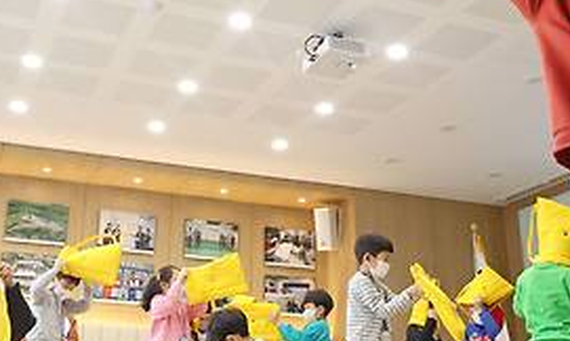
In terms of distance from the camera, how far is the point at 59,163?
8.42 m

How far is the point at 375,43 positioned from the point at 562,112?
4.62 m

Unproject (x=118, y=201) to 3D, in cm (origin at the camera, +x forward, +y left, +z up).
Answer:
(926, 215, -39)

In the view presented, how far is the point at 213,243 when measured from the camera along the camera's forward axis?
379 inches

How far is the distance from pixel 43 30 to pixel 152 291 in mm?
2233

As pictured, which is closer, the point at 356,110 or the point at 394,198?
the point at 356,110

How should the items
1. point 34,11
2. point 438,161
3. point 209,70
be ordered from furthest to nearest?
point 438,161, point 209,70, point 34,11

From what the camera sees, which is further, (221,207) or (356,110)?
(221,207)

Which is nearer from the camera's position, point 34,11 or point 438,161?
point 34,11

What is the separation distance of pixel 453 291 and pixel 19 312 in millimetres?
7551

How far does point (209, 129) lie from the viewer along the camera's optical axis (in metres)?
7.65

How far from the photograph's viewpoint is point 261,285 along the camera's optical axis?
9724 millimetres

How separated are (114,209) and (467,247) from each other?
4.79 metres

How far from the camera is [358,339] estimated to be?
4125 millimetres

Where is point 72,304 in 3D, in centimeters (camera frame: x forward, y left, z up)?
(406, 121, -76)

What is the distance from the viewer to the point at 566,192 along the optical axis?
30.4 ft

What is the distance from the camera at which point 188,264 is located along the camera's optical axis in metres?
9.46

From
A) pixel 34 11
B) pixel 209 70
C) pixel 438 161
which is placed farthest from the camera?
pixel 438 161

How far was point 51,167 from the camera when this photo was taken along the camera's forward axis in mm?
8528

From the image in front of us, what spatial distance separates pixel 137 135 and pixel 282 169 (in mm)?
1959

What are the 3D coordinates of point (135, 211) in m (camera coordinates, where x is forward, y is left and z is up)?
(9.30, 1.94, -0.53)

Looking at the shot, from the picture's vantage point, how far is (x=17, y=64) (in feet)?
20.2

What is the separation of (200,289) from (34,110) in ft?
10.9
